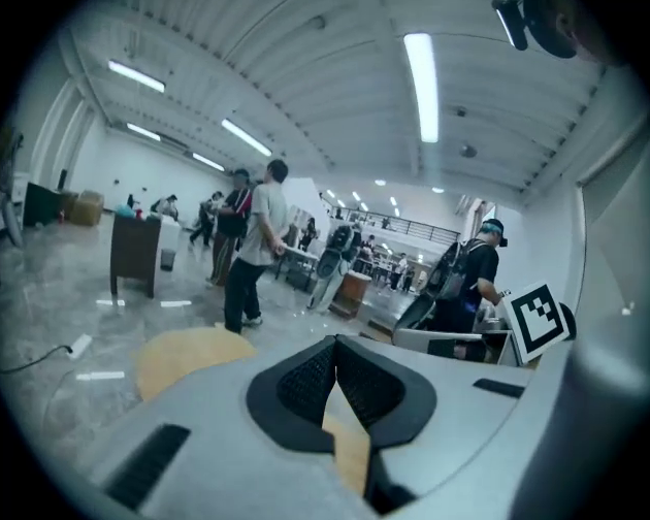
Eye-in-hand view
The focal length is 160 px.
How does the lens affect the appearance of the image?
The image has strong fisheye distortion with dark, rounded corners.

depth from camera for pixel <350, 156>
[metres]
~2.77 metres.

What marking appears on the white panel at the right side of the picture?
A black-and-white square fiducial pattern

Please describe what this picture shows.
A wide-angle view from a gripper shows a large indoor space with a shiny floor, where several people are standing or walking among tables and other furniture.

Measure pixel <429, 147> to the hall at <258, 248>, straight line. [metres]
~2.64 metres.

Depth estimate for the hall at <258, 248>, please. [metres]
~1.15 metres.

I want to know how far pixel <429, 147> is from the camera. [metres]
~1.70 metres.

